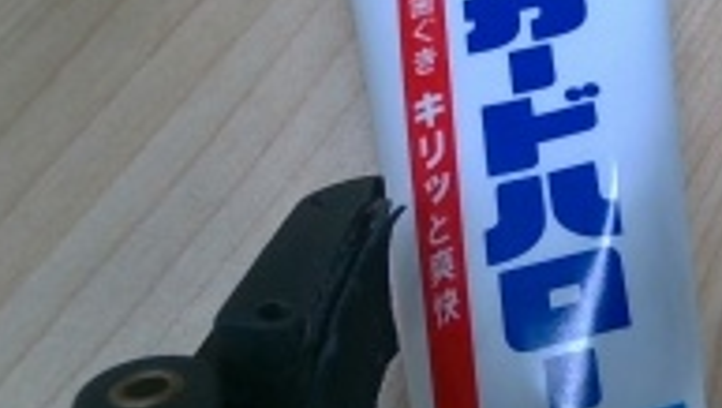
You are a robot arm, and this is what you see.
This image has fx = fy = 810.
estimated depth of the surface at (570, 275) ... 108 millimetres
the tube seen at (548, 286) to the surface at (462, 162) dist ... 23 millimetres
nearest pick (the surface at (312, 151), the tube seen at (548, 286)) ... the tube seen at (548, 286)
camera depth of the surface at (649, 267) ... 109 millimetres
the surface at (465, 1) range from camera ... 129 millimetres
